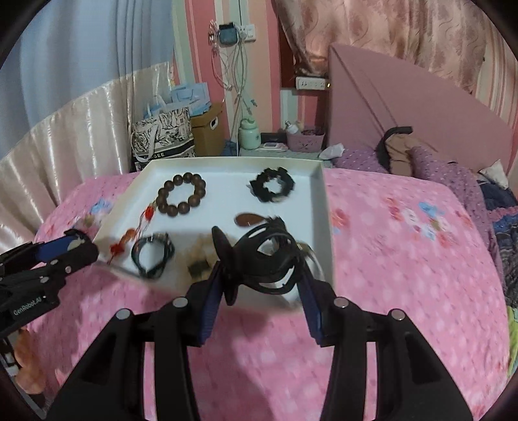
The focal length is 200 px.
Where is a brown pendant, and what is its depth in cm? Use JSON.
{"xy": [243, 220], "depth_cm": 27.6}
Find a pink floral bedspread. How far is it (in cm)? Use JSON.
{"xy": [409, 249], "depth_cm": 21.3}
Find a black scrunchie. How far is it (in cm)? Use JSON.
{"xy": [268, 174], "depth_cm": 31.5}
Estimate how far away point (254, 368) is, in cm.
14.9
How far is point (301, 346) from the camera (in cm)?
16.2
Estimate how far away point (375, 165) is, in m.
0.775
